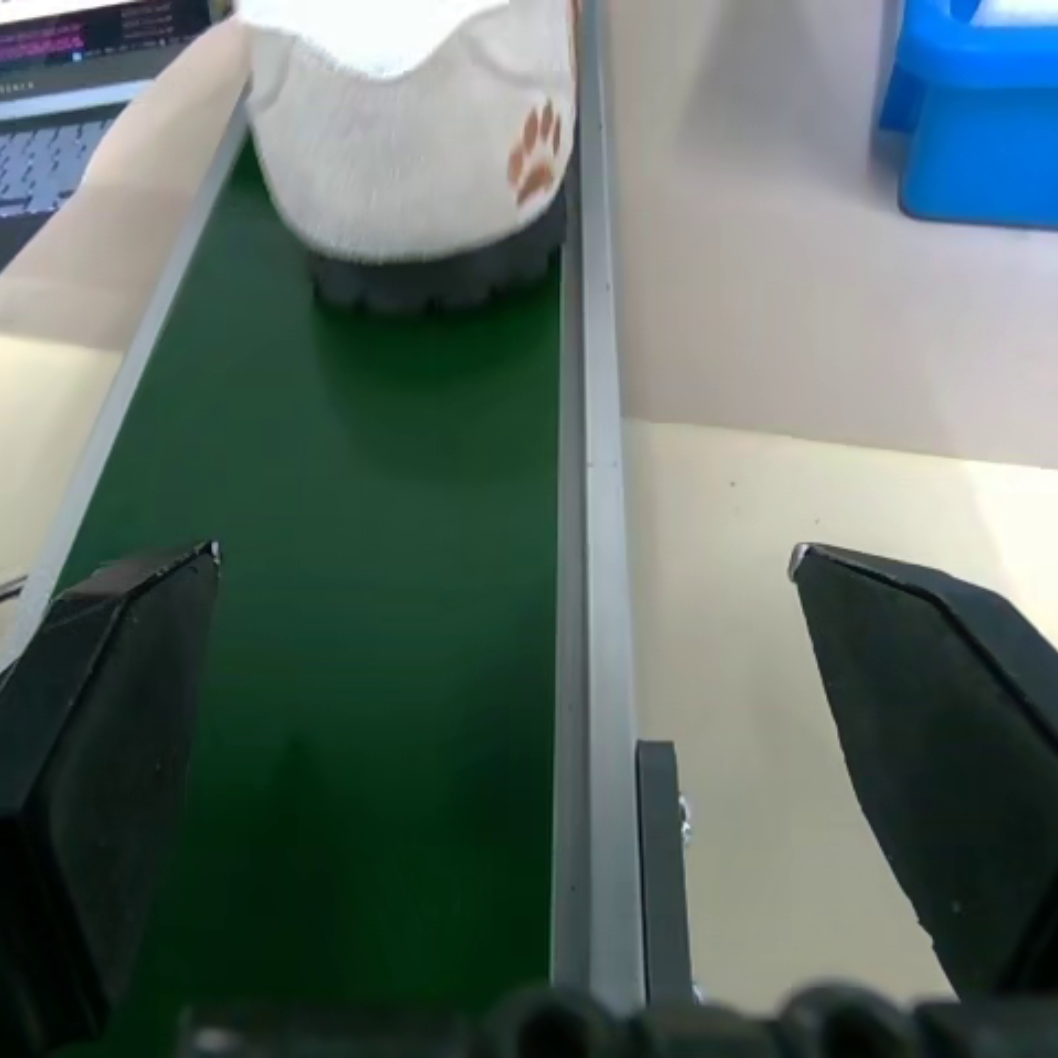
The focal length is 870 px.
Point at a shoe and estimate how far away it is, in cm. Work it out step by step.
Position in the image: (411, 120)
Edge pixels: (258, 156), (569, 156)
Size in the image = 569 - 258 = 311 px
Real size ~ 5.7 cm
Distance = focal length * real size / size in the image = 870 * 5.7 / 311 = 15.9 cm
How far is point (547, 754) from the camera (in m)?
0.110
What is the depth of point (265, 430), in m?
0.154
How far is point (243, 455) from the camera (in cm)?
15.0
